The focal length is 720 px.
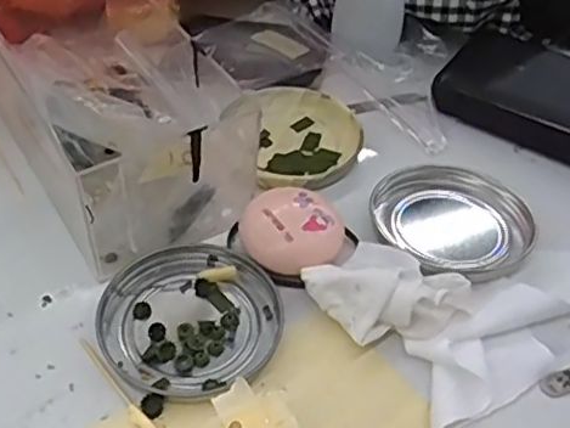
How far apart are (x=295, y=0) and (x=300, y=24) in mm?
33

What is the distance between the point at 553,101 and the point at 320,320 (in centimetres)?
18.8

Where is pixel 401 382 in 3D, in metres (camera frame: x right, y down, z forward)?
(0.049, 0.071, 0.303)

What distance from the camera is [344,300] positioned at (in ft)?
1.028

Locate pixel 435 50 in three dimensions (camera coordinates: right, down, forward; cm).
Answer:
(9.8, -10.7, 47.4)

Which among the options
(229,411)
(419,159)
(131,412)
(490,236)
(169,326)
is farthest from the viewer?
(419,159)

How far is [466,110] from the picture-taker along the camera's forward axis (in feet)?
1.386

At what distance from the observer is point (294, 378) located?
303 mm

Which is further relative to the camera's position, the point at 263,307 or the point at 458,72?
the point at 458,72

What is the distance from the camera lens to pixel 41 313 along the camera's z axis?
0.319 m

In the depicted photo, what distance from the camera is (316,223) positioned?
1.099ft

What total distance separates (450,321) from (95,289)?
6.32 inches

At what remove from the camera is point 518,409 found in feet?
0.981

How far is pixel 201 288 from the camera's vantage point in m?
0.330

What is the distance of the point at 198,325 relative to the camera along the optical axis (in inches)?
12.41

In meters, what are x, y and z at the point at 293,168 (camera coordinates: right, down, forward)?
(0.005, -0.025, 0.398)

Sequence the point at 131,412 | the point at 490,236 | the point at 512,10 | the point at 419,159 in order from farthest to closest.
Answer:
1. the point at 512,10
2. the point at 419,159
3. the point at 490,236
4. the point at 131,412

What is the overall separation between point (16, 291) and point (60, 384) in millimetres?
57

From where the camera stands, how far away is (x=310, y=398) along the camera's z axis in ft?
0.974

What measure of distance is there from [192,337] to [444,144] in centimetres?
19.1

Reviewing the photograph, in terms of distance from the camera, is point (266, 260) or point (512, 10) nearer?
point (266, 260)

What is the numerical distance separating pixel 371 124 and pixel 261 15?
0.119 metres

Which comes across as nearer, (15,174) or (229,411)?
(229,411)
